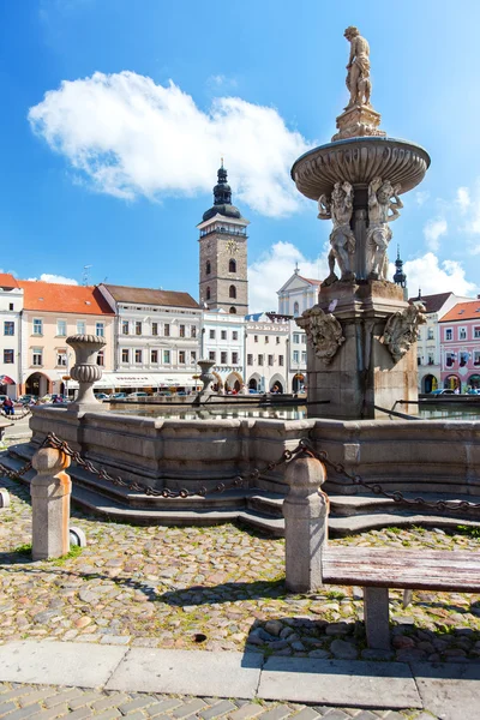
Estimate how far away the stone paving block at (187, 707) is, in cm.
282.5
